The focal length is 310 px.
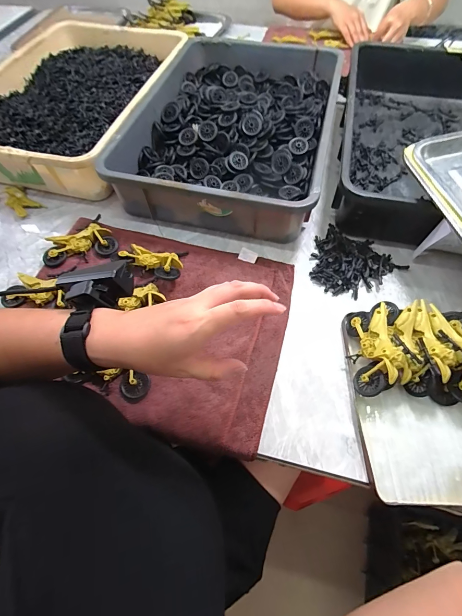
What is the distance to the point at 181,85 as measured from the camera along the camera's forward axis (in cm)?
68.2

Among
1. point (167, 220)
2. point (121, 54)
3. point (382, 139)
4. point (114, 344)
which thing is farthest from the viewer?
point (121, 54)

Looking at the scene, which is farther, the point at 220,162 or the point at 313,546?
the point at 313,546

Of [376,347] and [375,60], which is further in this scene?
[375,60]

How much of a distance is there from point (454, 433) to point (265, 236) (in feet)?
1.251

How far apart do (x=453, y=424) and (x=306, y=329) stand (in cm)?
20.9

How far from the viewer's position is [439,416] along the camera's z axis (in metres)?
0.379

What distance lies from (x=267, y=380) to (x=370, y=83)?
0.770 m

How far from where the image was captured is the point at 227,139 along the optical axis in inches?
23.44

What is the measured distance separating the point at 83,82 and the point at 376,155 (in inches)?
25.44

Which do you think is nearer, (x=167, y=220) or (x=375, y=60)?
(x=167, y=220)

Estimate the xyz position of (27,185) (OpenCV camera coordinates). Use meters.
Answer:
(-0.397, -0.239, 0.601)

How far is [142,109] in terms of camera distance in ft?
1.903

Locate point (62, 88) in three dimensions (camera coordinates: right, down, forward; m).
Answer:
(-0.359, -0.468, 0.657)

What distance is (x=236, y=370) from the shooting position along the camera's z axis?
271mm

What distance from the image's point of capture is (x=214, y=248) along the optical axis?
0.528 metres

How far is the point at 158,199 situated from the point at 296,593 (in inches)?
41.68

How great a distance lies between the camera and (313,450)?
369mm

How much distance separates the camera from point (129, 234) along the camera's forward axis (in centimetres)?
53.8

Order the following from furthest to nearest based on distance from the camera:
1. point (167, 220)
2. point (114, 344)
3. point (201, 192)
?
point (167, 220) → point (201, 192) → point (114, 344)

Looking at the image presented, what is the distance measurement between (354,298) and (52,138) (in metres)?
0.647

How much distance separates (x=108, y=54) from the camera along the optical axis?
756mm

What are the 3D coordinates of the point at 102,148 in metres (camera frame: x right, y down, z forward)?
(-0.212, -0.263, 0.509)
